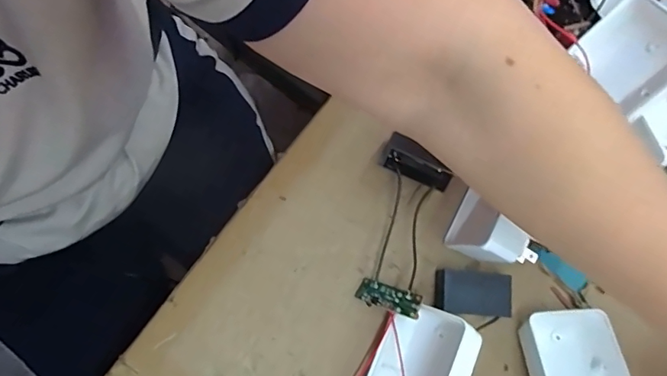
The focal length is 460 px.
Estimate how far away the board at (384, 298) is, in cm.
30.2
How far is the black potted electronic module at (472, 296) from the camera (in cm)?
31.4
